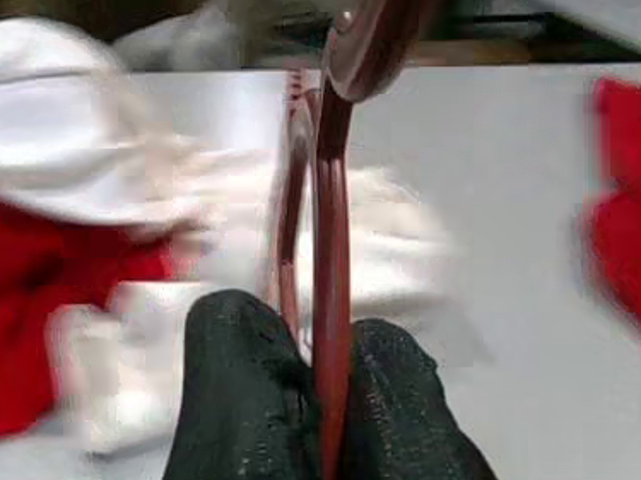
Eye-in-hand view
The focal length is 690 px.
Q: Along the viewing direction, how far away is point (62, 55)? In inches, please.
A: 14.4 inches
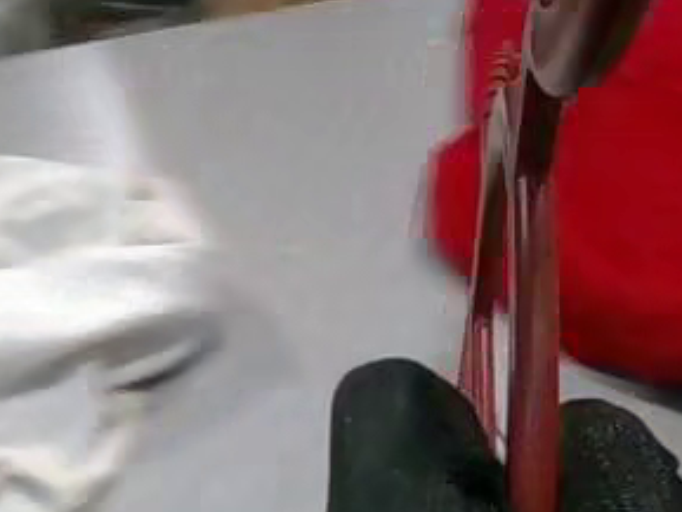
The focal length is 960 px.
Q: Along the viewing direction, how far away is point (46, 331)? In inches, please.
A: 13.5 inches
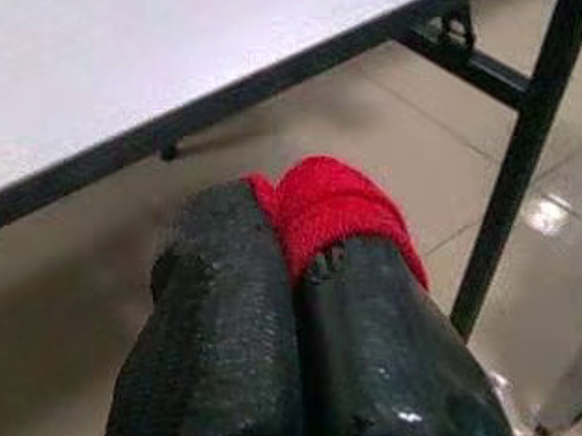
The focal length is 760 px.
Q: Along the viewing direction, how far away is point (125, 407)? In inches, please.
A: 2.6 inches
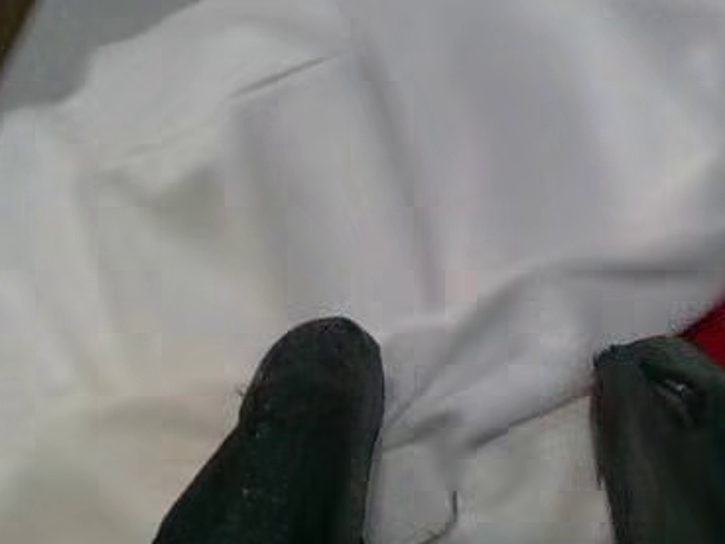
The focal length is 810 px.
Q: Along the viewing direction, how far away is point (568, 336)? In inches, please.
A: 4.1 inches
